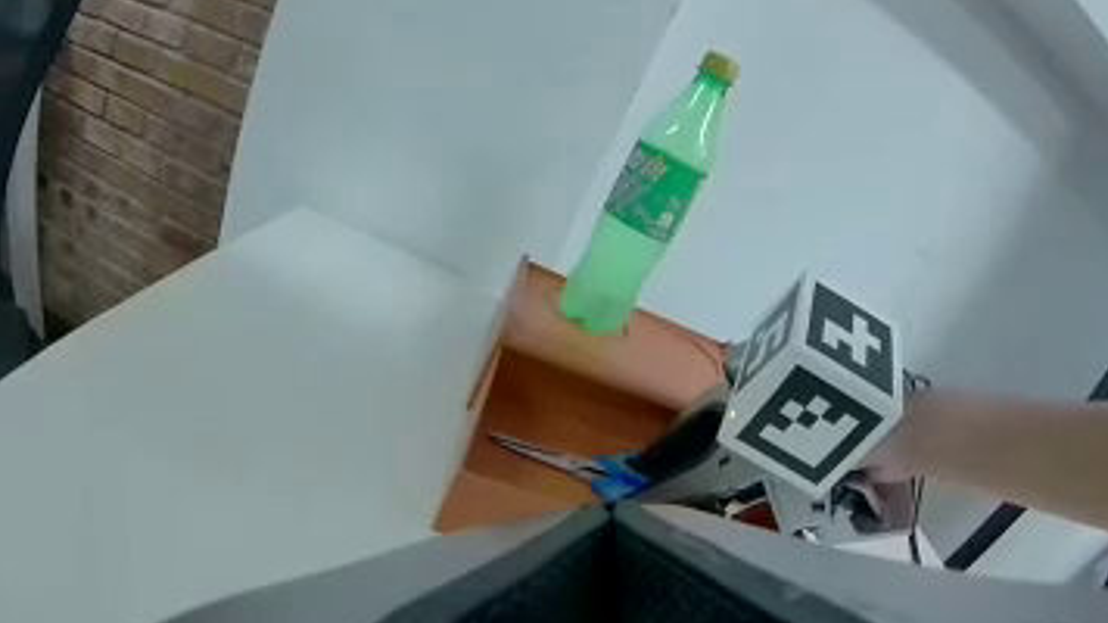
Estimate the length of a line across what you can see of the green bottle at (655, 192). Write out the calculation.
Real size ≈ 5.6 cm
Edge pixels: (619, 175), (686, 208)
Size in the image = sqrt((686 - 619)^2 + (208 - 175)^2) = 75 px
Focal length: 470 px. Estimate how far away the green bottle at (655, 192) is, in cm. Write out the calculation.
Distance = focal length * real size / size in the image = 470 * 5.6 / 75 = 35.1 cm
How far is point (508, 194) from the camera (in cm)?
49.0
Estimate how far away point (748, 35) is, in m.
0.591
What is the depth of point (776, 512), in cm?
22.9
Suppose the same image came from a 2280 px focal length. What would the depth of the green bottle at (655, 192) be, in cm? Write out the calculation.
Distance = focal length * real size / size in the image = 2280 * 5.6 / 75 = 170.2 cm
